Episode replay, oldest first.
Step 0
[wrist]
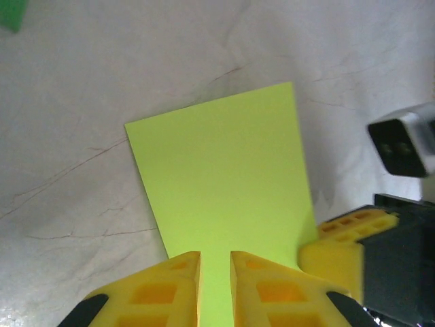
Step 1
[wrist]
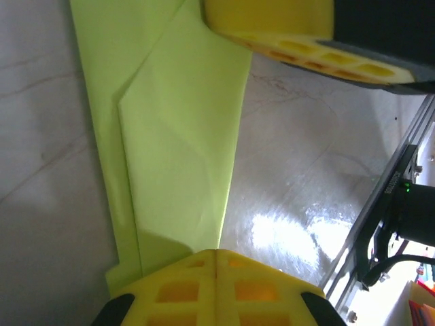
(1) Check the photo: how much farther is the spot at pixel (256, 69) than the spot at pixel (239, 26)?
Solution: Looks like 3.3 centimeters.
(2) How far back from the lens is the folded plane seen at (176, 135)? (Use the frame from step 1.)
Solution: 8.2 centimeters or so.
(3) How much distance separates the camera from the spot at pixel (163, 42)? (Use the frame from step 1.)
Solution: Its depth is about 7.4 centimeters.
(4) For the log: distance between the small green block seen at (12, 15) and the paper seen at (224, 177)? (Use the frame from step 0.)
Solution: Somewhere around 11.6 centimeters.
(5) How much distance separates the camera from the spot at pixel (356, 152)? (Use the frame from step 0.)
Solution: Around 29.3 centimeters.
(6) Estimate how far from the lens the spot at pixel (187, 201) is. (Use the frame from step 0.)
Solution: Roughly 14.9 centimeters.
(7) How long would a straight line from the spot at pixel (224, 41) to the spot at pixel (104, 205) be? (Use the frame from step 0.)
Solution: Approximately 11.4 centimeters.
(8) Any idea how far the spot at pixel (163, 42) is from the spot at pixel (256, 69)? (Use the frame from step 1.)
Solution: Roughly 4.4 centimeters.
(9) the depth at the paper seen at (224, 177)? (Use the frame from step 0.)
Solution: I'd estimate 15.6 centimeters.
